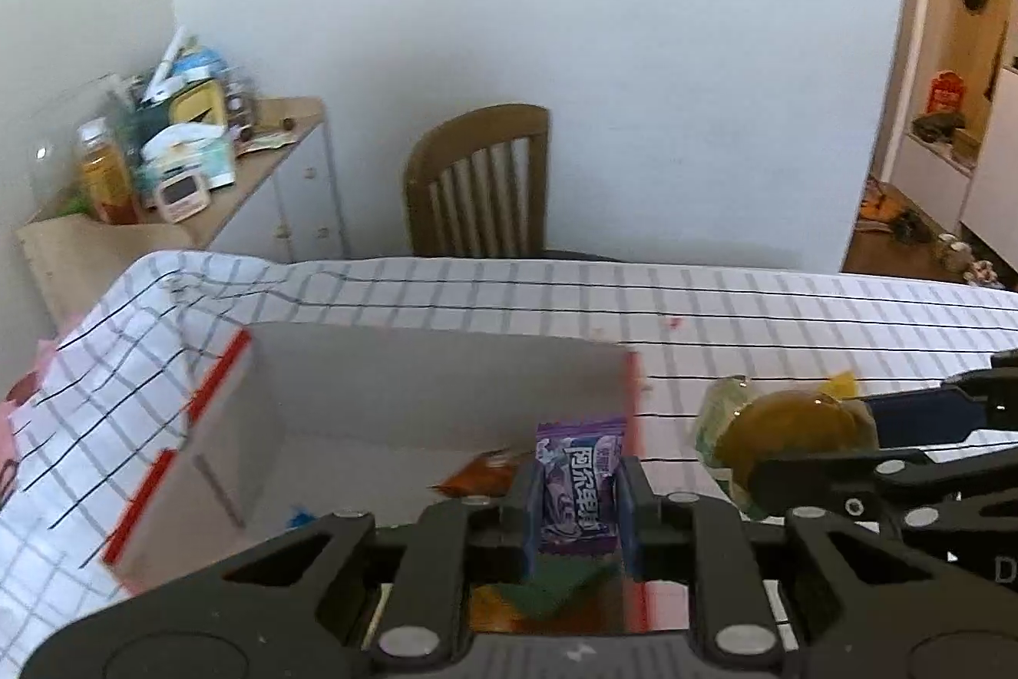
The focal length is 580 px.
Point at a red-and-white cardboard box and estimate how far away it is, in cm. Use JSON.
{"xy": [313, 418], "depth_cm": 41.1}
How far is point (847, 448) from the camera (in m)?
0.165
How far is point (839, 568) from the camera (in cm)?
7.1
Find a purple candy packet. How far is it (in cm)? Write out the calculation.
Position in the image: (577, 455)
Opposite edges: (580, 422), (580, 554)
Size in the image = 554 - 422 = 132 px
Real size ≈ 3.4 cm
Distance from the camera = focal length × real size / size in the image = 580 × 3.4 / 132 = 14.9 cm
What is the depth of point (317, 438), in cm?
42.0
